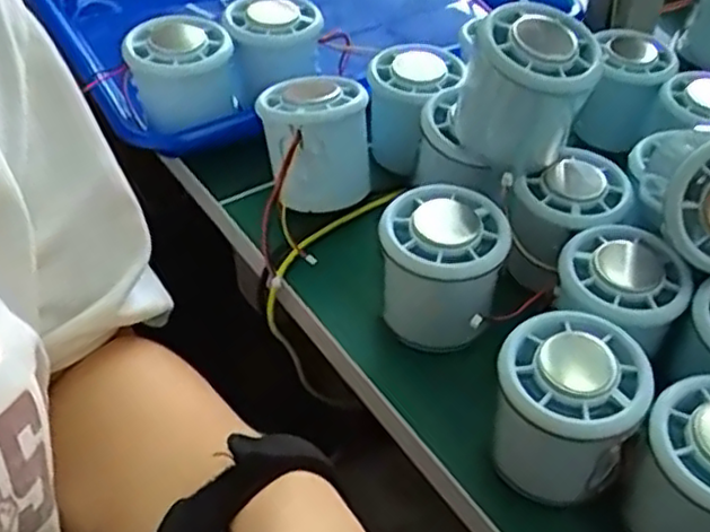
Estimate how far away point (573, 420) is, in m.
0.274
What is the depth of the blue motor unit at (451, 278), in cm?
34.8
